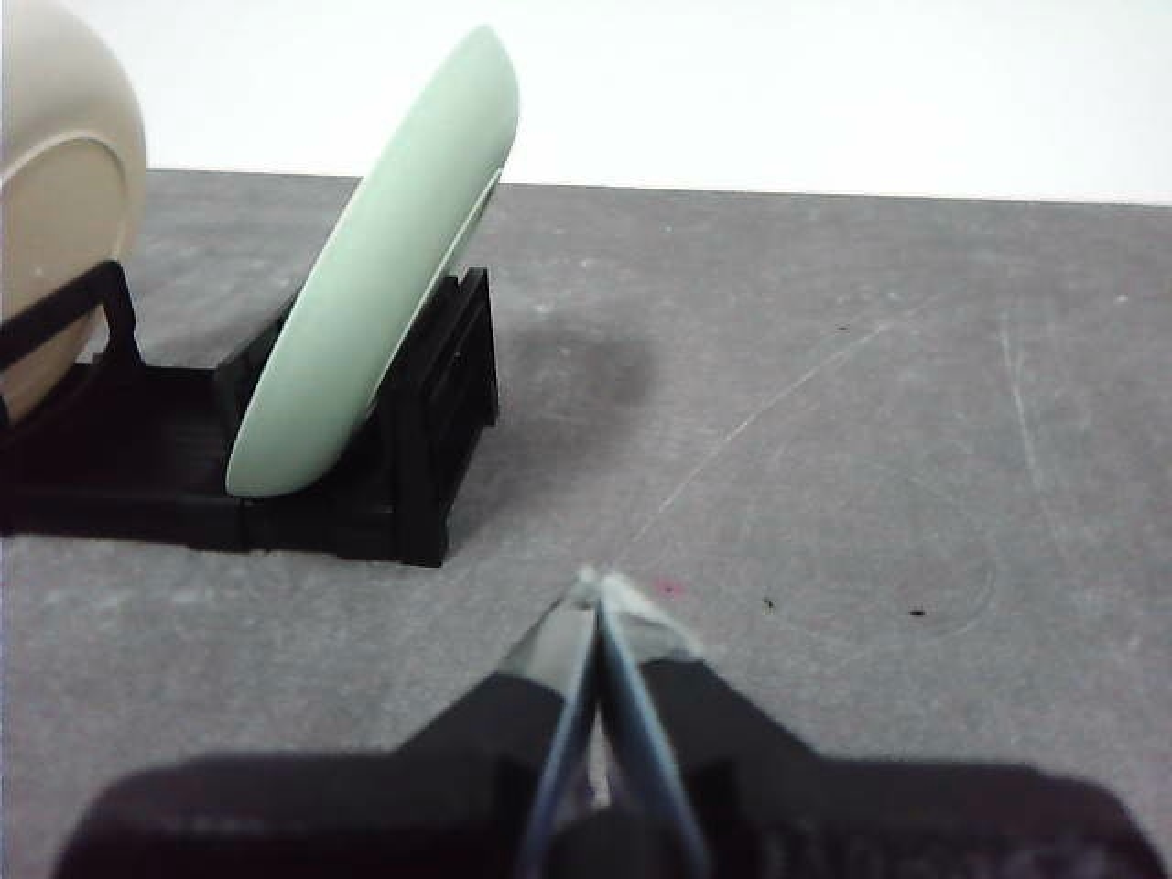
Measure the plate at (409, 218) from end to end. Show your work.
Real span ~ 17.6 cm
Edges: (249, 497), (505, 50)
Apparent span = sqrt((505 - 249)**2 + (497 - 50)**2) = 515 px
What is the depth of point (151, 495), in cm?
32.3
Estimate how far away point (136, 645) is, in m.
0.287
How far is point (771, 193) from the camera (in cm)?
73.7
